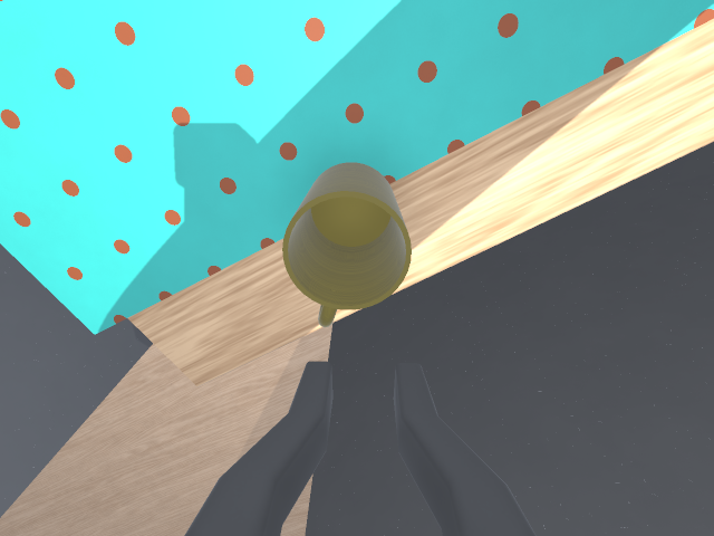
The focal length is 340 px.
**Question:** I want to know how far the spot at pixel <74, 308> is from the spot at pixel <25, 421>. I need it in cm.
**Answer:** around 24.4 cm

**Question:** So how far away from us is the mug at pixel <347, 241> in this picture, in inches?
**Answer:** around 11.0 in

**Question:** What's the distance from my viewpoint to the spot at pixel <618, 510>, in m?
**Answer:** around 0.288 m

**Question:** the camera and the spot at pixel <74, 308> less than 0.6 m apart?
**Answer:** yes

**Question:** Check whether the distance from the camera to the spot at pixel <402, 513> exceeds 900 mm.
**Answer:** no

